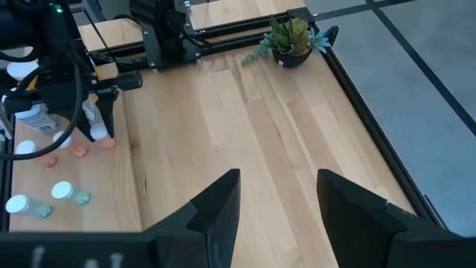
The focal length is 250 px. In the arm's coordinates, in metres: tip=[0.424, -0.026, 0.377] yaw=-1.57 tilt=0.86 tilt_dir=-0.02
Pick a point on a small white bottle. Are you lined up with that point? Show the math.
Small white bottle: at (64, 192)
Where the gripper would land, going straight down: (251, 256)
Offset right in the picture ≈ -0.280 m
Offset up in the picture ≈ 0.075 m
Picture right, in the arm's axes = (cos(yaw), sin(yaw)) = (cos(-1.57), sin(-1.57)) = (0.001, -1.000)
Picture up, in the arm's axes = (-sin(yaw), cos(yaw)) = (1.000, 0.001)
Move = offset right × picture right + offset up × picture up = -0.280 × (0.001, -1.000) + 0.075 × (1.000, 0.001) = (0.075, 0.280) m
Goal = tip + move = (0.424, -0.026) + (0.075, 0.280) = (0.499, 0.254) m
Length of the move = √(0.075² + 0.280²) = 0.290 m
Lined up (within 0.02 m)? 0.290 ≥ 0.02, so no
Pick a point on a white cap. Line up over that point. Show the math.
White cap: at (18, 203)
Where the gripper would land, going straight down: (251, 256)
Offset right in the picture ≈ -0.338 m
Offset up in the picture ≈ 0.057 m
Picture right, in the arm's axes = (cos(yaw), sin(yaw)) = (cos(-1.57), sin(-1.57)) = (0.001, -1.000)
Picture up, in the arm's axes = (-sin(yaw), cos(yaw)) = (1.000, 0.001)
Move = offset right × picture right + offset up × picture up = -0.338 × (0.001, -1.000) + 0.057 × (1.000, 0.001) = (0.057, 0.338) m
Goal = tip + move = (0.424, -0.026) + (0.057, 0.338) = (0.481, 0.312) m
Length of the move = √(0.057² + 0.338²) = 0.343 m
Lined up already (within 0.02 m)? 0.343 ≥ 0.02, so no
